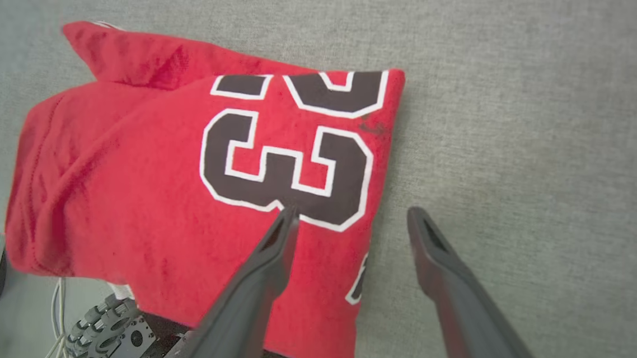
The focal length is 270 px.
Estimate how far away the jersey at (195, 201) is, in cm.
15.7
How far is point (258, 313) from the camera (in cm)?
6.9
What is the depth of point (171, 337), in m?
0.419
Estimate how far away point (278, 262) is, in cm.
8.1
